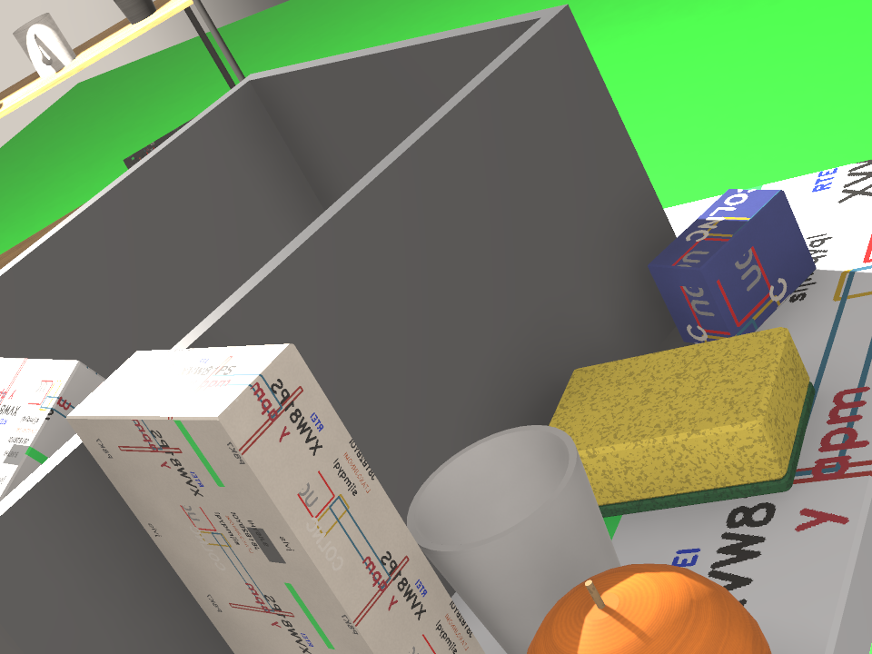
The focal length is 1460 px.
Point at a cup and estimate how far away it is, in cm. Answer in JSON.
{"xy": [525, 552], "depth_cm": 50.3}
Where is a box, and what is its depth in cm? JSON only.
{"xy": [733, 265], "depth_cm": 69.0}
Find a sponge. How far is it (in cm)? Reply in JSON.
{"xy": [690, 422], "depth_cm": 59.7}
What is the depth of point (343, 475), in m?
0.484
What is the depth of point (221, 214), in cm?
85.7
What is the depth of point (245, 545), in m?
0.494
